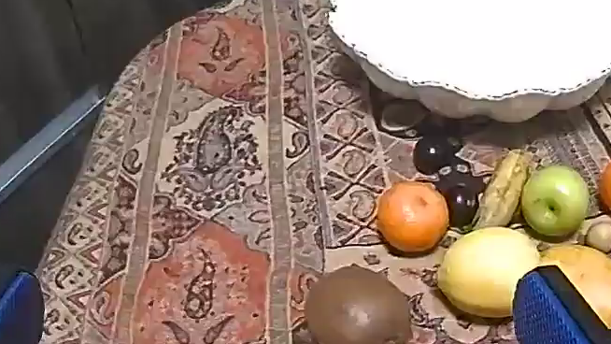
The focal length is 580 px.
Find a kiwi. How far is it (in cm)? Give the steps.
Pixel: (358, 318)
Edge pixels: (312, 340), (405, 293)
Apparent span = sqrt((405 - 312)^2 + (340 - 293)^2) = 104 px
Physical span ≈ 5.8 cm
Distance from the camera = focal length * physical span / apparent span = 580 * 5.8 / 104 = 32.3 cm
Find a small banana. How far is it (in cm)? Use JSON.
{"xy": [505, 189], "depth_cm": 36.9}
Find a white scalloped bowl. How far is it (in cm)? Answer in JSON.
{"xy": [477, 33], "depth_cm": 54.1}
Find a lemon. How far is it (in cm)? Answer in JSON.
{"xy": [487, 273], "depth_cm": 30.4}
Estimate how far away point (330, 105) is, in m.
0.501
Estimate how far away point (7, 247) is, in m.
0.594
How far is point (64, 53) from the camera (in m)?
0.606
